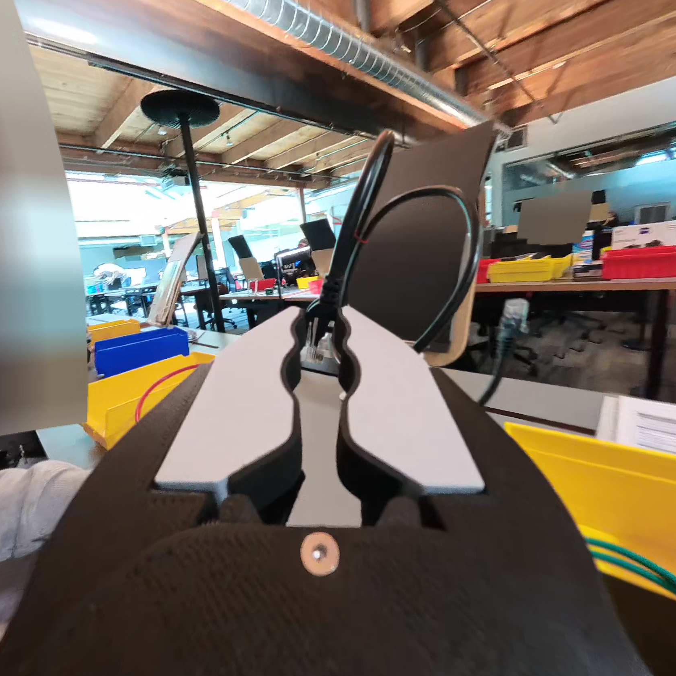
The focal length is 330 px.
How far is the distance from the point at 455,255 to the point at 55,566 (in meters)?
0.593

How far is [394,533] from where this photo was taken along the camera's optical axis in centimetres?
5.5

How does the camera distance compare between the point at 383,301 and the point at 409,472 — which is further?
the point at 383,301

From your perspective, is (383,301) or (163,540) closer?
(163,540)

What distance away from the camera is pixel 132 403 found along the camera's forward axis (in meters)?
0.591

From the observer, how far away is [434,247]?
23.20 inches

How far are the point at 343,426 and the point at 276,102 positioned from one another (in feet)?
12.085

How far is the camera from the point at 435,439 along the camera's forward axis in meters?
0.076

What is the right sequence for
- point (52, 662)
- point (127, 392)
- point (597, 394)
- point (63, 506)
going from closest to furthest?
point (52, 662) → point (63, 506) → point (597, 394) → point (127, 392)

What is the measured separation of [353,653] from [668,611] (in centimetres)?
32.0

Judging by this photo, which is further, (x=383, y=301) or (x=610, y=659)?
(x=383, y=301)

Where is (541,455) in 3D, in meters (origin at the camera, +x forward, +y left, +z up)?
(0.380, -0.227, -0.130)

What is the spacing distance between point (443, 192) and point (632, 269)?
171.9cm

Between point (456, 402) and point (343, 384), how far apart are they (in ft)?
0.122

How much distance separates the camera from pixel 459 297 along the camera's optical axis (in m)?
0.228

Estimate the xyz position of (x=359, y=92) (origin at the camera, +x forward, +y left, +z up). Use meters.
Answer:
(3.759, -0.251, 2.881)

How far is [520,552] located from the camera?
5.7 cm

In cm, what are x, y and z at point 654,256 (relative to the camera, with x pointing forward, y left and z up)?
(141.1, -131.1, 34.1)

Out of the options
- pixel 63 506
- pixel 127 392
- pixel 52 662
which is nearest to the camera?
pixel 52 662

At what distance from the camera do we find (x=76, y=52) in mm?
2697

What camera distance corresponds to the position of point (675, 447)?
1.600 ft

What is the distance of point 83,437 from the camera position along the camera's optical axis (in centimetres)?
67.8

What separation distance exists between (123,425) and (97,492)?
0.645 meters
